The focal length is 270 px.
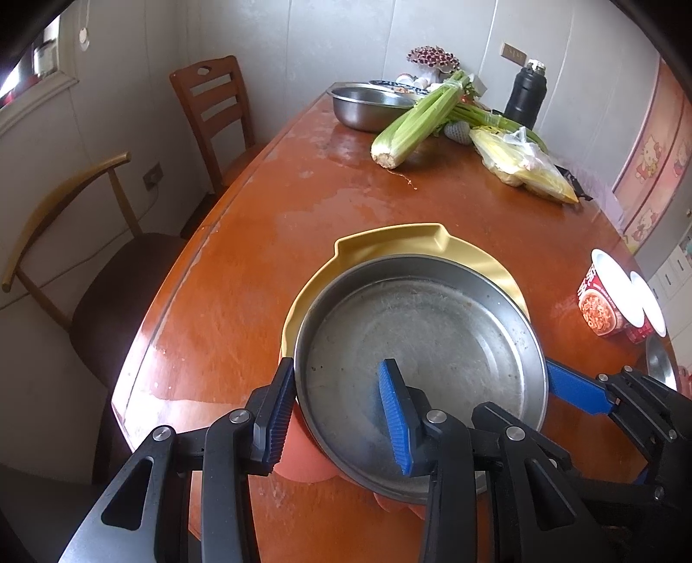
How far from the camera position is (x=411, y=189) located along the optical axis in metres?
0.303

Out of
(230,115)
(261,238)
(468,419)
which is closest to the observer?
(468,419)

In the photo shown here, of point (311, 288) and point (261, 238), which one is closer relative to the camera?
point (311, 288)

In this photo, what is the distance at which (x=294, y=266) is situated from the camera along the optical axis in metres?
0.213

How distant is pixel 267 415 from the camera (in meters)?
0.079

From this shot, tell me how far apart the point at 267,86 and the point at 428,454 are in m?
1.282

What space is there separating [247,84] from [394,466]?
1318mm

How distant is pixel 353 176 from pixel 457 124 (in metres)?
0.315

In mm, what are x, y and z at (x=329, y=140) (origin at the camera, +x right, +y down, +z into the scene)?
(-19, -248, 375)

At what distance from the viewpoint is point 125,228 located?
26.44 inches

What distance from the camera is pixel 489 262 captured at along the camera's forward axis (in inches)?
6.29

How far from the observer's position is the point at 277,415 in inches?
3.21

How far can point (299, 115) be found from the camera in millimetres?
458

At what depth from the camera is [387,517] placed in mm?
111

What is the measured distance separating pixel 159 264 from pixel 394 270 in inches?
26.08

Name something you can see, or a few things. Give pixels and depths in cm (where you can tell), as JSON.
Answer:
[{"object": "steel bowl", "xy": [368, 106], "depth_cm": 35.6}, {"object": "orange table", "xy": [268, 260], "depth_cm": 21.4}, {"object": "steel plate", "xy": [433, 360], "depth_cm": 14.2}, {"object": "black flask", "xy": [526, 93]}, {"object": "yellow plate", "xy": [402, 243], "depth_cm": 16.9}]

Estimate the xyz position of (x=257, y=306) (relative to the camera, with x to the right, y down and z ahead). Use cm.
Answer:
(-6.1, 0.7, 18.8)

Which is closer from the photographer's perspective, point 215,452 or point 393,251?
point 215,452
